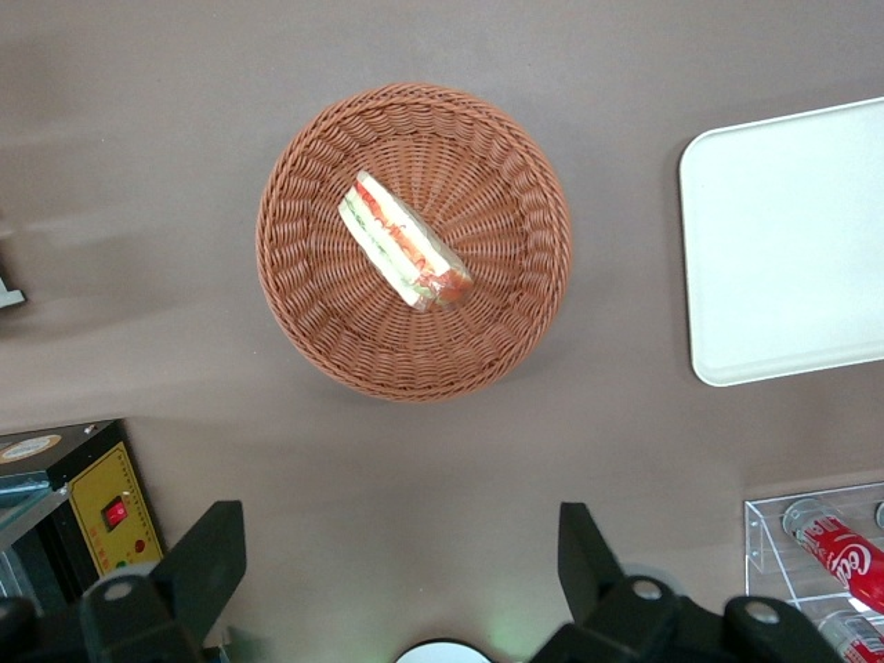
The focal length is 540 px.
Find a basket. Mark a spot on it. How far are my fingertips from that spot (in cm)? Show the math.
Where the fingertips would meet: pixel (406, 510), depth ~ 16.3 cm
Basket: pixel (311, 297), depth ~ 54.4 cm
Forward = object depth - fingertip depth = 54.4 - 16.3 = 38.1 cm
Right of the fingertips ~ -12.4 cm
Down from the fingertips ~ -9.4 cm
Total distance = sqrt(forward**2 + right**2 + down**2) = sqrt(38.1**2 + (-12.4)**2 + (-9.4)**2) = 41.2 cm
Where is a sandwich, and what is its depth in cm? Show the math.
Location: (404, 260)
Edge pixels: (376, 267), (422, 221)
Apparent span = sqrt((422 - 376)**2 + (267 - 221)**2) = 65 px
Physical span ~ 5.6 cm
Depth = focal length * physical span / apparent span = 540 * 5.6 / 65 = 46.5 cm
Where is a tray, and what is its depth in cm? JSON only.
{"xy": [788, 249], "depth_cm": 54.8}
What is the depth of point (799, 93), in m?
0.509
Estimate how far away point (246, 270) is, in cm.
55.8
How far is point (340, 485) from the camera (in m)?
0.628
